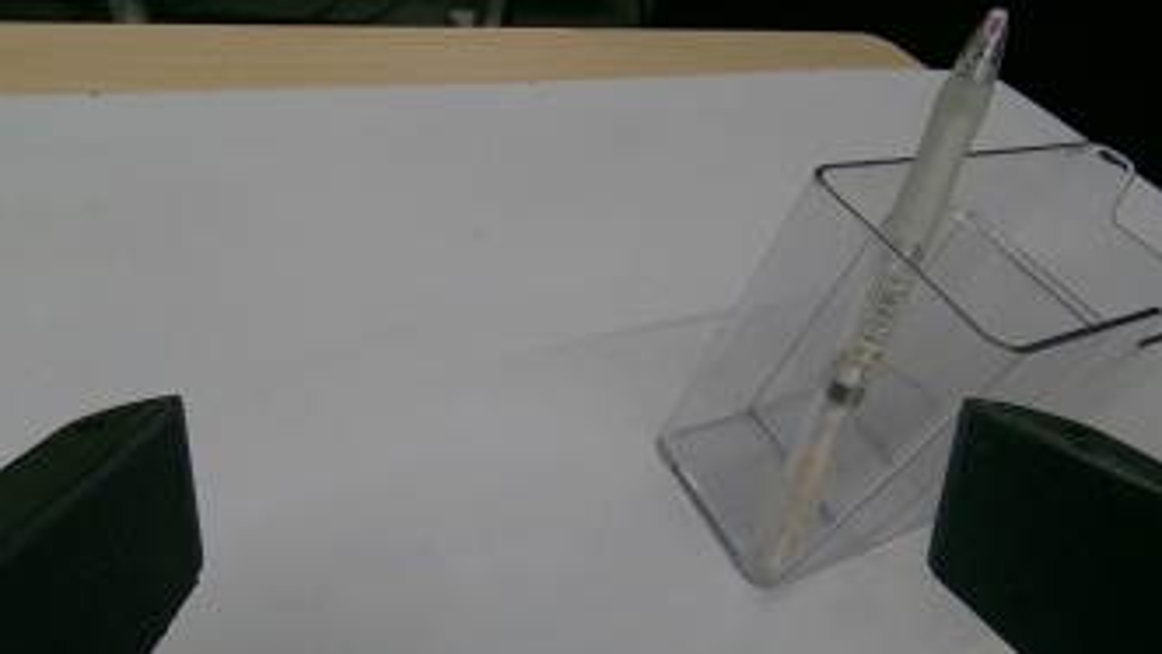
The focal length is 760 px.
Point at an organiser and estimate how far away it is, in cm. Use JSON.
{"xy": [925, 400], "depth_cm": 16.3}
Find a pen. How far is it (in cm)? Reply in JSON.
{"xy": [873, 313], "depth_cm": 16.6}
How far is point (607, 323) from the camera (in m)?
0.28
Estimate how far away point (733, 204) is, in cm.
35.1
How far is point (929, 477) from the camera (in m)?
0.19
